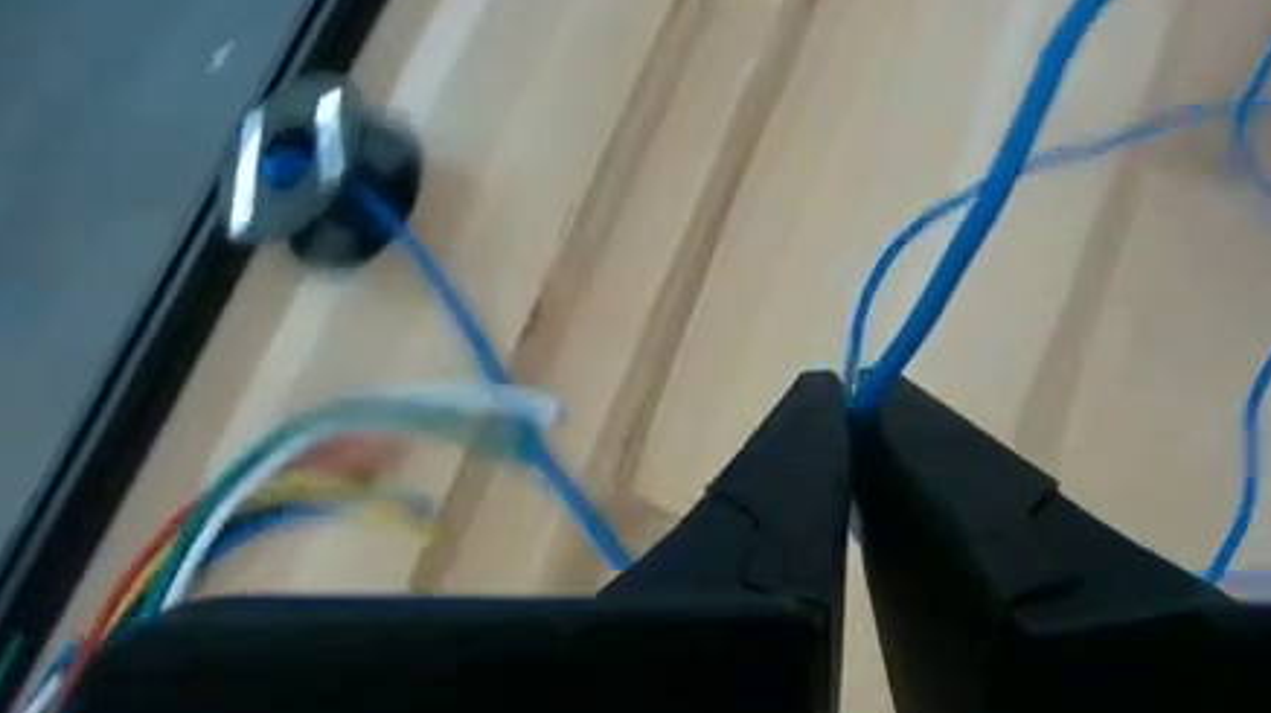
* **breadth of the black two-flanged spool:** 7.0 centimeters
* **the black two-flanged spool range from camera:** 34.2 centimeters
